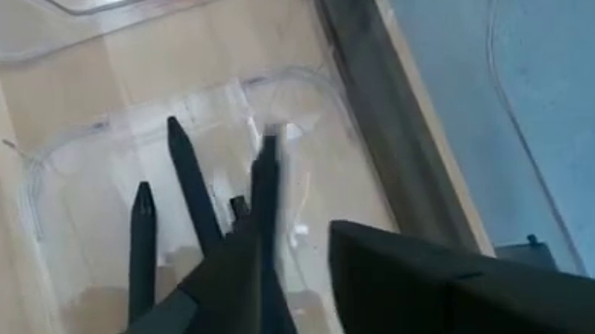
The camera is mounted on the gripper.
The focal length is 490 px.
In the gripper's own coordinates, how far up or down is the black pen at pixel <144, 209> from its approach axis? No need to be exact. Down: 3 cm
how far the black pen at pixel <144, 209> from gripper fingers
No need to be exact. Around 11 cm
